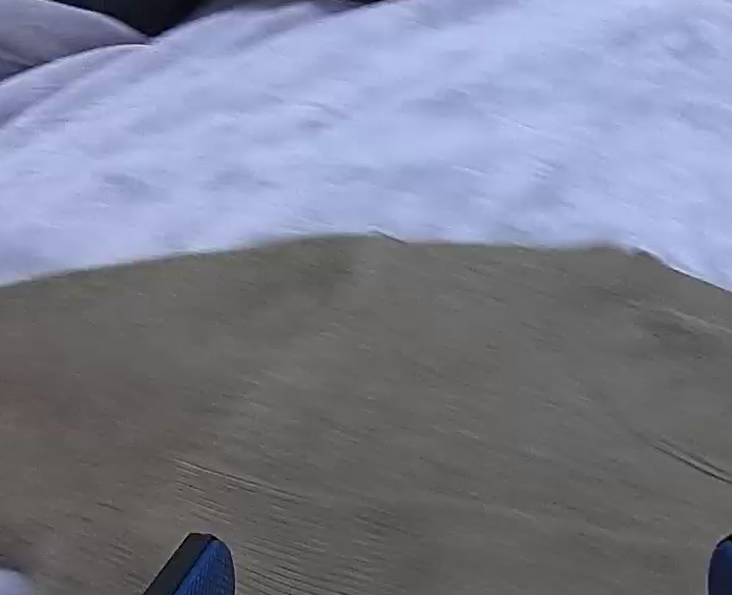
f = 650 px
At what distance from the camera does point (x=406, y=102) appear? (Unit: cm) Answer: Roughly 38.2cm.
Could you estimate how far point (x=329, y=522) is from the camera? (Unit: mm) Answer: Roughly 187mm.
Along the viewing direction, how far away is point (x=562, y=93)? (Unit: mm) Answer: Roughly 366mm.
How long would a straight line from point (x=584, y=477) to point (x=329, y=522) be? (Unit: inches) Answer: Roughly 3.2in.
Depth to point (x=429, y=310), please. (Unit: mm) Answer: Roughly 243mm.
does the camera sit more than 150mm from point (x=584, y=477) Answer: Yes.
